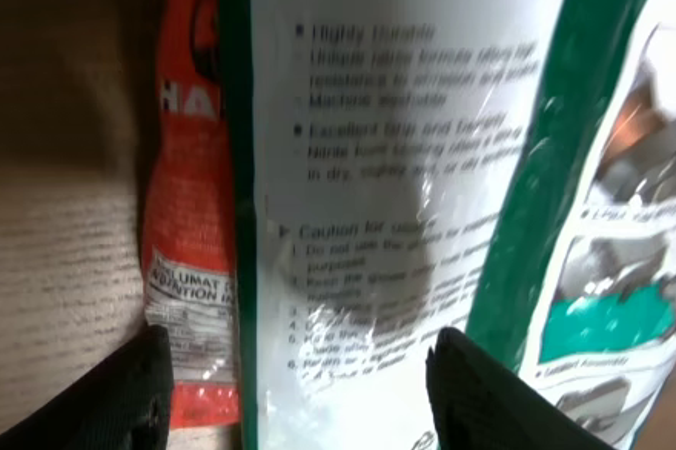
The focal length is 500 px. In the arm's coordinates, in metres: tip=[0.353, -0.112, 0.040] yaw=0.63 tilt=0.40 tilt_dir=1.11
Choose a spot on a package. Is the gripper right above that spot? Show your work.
Package: pixel (189, 212)
Spot straight below the gripper: (266, 310)
Error right in the image ≈ -0.015 m
Error up in the image ≈ 0.023 m
Image right, in the arm's axes = (cos(yaw), sin(yaw)) = (cos(0.63), sin(0.63)) = (0.808, 0.589)
Image up, in the arm's axes = (-sin(yaw), cos(yaw)) = (-0.589, 0.808)
Move = error right × image right + error up × image up = -0.015 × (0.808, 0.589) + 0.023 × (-0.589, 0.808) = (-0.026, 0.010) m
Target = tip + move = (0.353, -0.112) + (-0.026, 0.010) = (0.327, -0.102) m
Distance to move = √((-0.026)² + 0.010²) = 0.028 m
Lined up (within 0.02 m)? 0.028 ≥ 0.02, so no
